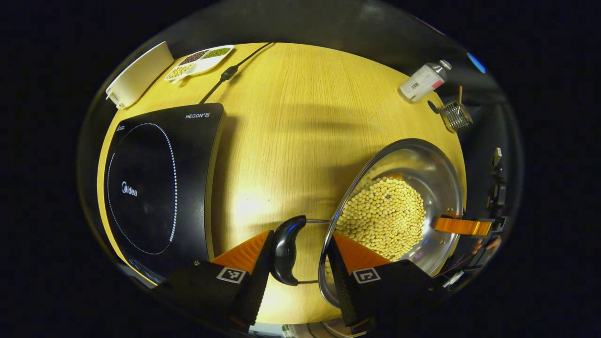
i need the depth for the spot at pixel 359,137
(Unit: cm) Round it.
21 cm

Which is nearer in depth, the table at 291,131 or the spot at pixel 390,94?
the table at 291,131

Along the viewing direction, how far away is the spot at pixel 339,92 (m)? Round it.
0.22 m

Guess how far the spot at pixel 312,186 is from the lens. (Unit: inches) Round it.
7 in

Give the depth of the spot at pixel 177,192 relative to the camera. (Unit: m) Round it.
0.11 m

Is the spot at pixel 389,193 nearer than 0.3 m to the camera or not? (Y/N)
Y

